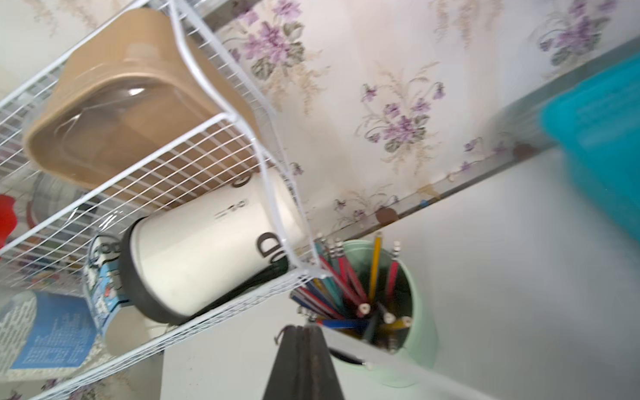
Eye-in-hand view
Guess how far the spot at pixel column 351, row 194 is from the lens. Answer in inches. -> Somewhere near 18.2 inches.
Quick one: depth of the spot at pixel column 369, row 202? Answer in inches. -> Somewhere near 19.1 inches.
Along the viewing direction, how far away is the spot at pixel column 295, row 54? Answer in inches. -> About 11.6 inches.
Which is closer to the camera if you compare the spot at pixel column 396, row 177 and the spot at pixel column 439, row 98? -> Going with the spot at pixel column 439, row 98.
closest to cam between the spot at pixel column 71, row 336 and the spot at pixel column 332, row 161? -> The spot at pixel column 71, row 336, it seems.
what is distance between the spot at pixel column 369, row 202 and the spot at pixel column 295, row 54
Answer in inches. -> roughly 10.3 inches
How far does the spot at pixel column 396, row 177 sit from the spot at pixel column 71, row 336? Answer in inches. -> Roughly 16.2 inches.
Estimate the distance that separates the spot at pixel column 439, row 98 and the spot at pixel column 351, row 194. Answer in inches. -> Somewhere around 7.0 inches.
